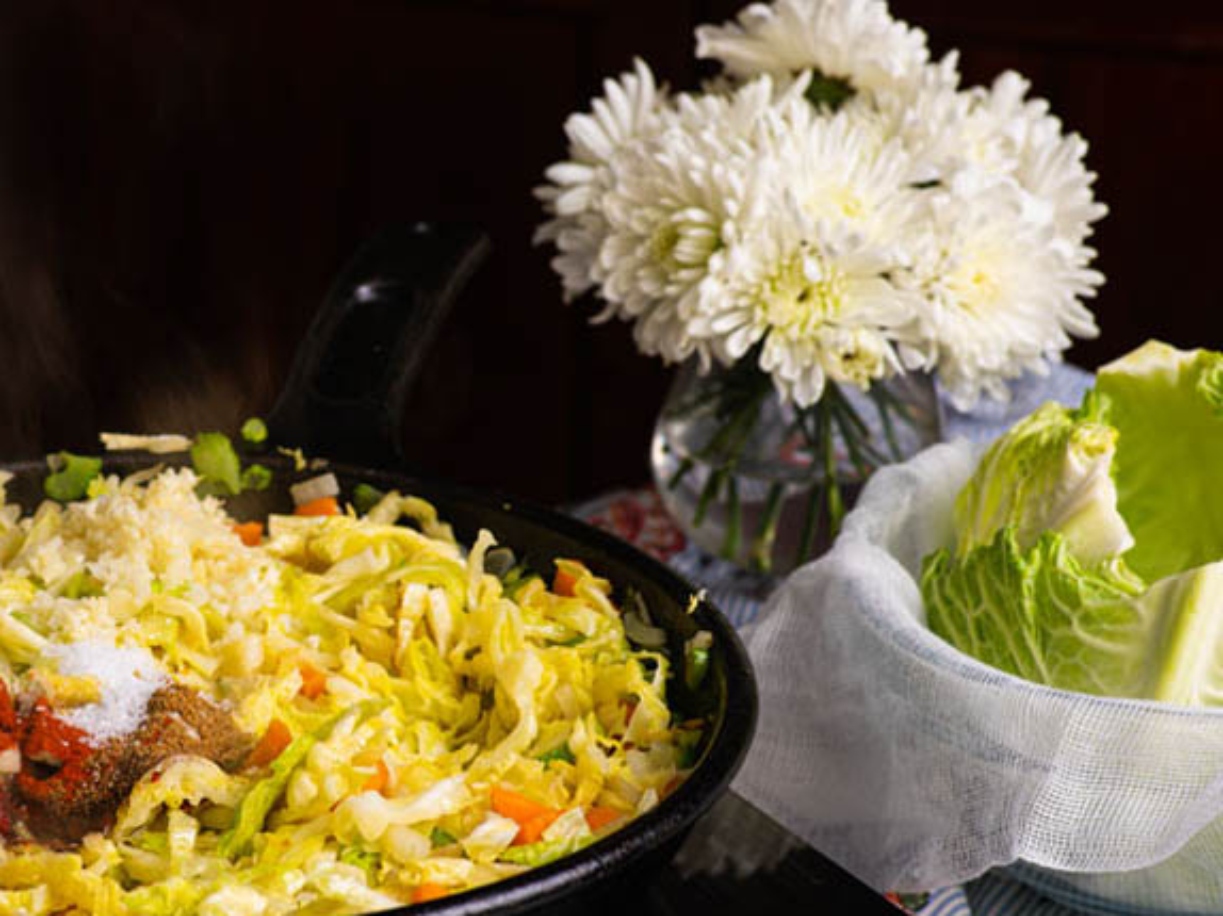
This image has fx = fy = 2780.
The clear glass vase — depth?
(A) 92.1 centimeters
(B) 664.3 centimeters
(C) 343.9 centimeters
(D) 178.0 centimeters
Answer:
A
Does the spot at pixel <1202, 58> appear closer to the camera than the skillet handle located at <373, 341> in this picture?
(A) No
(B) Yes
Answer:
A
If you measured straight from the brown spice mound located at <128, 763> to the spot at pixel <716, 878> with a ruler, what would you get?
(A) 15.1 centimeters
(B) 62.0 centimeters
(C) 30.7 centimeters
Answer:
A
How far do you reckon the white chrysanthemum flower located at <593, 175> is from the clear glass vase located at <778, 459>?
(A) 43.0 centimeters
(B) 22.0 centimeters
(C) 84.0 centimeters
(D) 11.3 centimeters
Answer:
D
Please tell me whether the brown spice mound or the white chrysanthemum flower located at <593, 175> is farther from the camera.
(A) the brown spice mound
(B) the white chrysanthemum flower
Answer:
B
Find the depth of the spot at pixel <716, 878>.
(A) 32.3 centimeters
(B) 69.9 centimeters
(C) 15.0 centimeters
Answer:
B
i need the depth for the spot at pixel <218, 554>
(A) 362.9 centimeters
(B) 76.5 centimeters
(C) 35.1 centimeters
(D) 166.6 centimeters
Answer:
B
